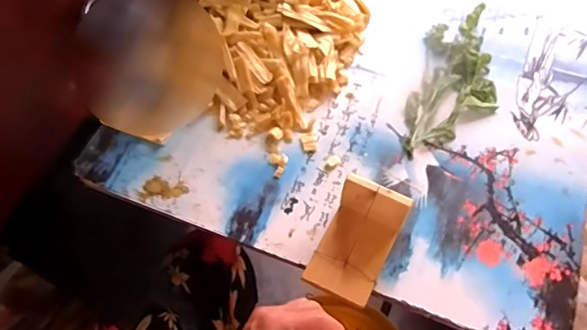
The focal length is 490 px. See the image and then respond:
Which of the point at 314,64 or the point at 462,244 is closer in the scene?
the point at 462,244

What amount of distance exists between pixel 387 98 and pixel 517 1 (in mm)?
291

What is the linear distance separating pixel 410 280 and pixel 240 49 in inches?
14.50

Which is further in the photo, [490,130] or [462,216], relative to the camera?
[490,130]

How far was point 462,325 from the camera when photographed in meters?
0.520

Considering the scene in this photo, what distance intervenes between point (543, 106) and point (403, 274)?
0.320m

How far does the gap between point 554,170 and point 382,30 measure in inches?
12.32

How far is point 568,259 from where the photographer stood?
55.4 cm

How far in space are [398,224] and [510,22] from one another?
41.2 centimetres

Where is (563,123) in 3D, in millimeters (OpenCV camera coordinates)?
(359, -55, 652)

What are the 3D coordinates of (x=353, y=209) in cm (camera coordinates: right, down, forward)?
(6.9, 5.1, 56.3)

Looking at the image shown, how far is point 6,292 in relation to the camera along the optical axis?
83.5 centimetres

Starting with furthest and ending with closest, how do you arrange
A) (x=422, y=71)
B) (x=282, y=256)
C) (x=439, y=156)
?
1. (x=422, y=71)
2. (x=439, y=156)
3. (x=282, y=256)

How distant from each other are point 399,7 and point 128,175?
477mm

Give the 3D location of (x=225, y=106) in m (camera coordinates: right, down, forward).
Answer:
(-0.090, -0.077, 0.652)

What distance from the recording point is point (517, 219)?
22.89 inches

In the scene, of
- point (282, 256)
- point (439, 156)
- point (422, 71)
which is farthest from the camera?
point (422, 71)

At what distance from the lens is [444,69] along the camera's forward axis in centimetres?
67.4

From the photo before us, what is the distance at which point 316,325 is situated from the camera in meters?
0.434

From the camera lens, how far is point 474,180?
1.986 ft

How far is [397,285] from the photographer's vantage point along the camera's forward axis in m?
0.538

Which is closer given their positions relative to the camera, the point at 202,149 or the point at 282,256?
the point at 282,256

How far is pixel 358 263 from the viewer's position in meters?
0.540
